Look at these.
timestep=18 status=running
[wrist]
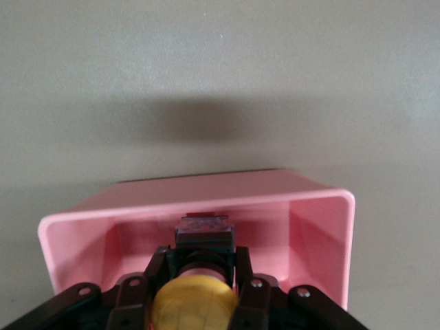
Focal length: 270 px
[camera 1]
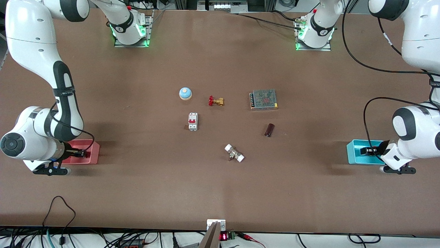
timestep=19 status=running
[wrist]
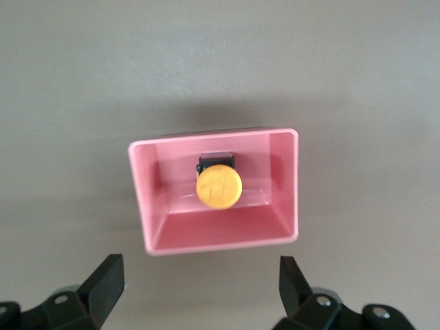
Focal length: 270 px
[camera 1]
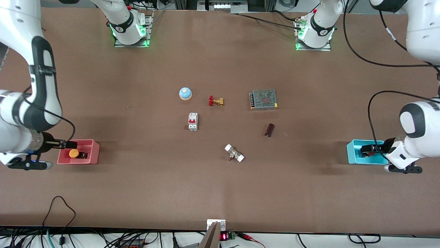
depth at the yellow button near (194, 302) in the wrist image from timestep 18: 10.4 centimetres
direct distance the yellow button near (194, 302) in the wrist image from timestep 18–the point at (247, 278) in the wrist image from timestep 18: 2.8 centimetres
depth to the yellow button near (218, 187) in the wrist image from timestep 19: 22.5 centimetres
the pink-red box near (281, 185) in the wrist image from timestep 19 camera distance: 28.2 centimetres
